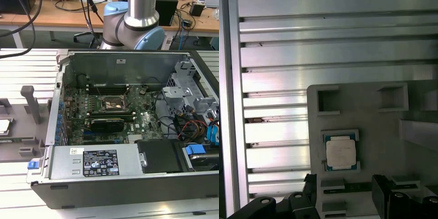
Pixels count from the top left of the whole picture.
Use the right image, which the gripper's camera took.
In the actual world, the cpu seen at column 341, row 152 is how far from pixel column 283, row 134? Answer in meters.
0.095m
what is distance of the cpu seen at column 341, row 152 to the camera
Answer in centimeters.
26.3cm
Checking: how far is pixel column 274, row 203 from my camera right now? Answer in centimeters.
9.8cm
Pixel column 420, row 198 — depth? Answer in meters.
0.278m
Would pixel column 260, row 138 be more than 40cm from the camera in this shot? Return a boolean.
False
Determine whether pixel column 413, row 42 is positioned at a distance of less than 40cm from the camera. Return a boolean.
True
